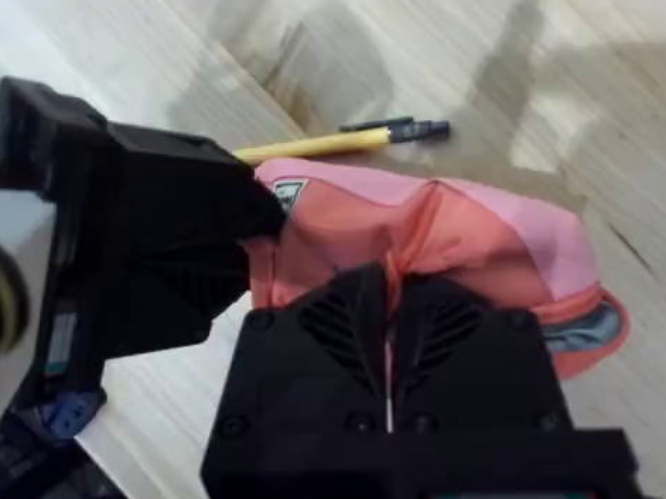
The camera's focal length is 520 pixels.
Along the camera's optical axis, how much farther is pixel (188, 474) than pixel (85, 328)? (in cm) Return JSON.
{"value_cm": 24.5}
What's farther from the viewpoint: pixel (242, 188) or the yellow pen at pixel (338, 137)? Return JSON.
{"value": "yellow pen at pixel (338, 137)"}
Report the depth value at pixel (662, 60). (in cm) Return JSON.
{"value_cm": 22.9}
For this image, determine the depth of pixel (74, 159). (in cm) Return JSON.
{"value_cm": 16.1}
which of pixel (209, 187) and pixel (457, 120) does the camera see from farther away
Return JSON.
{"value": "pixel (457, 120)"}
So how far is pixel (242, 188) from the yellow pen at pixel (338, 137)? (in cm) Return JSON.
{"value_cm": 9.1}
